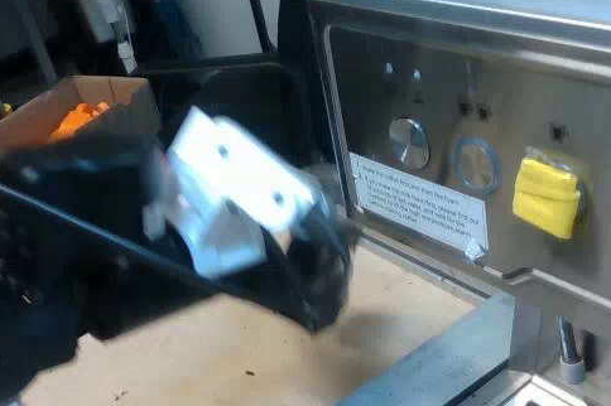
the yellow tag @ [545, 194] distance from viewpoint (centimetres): 22.6
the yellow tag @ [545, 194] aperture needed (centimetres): 2.0
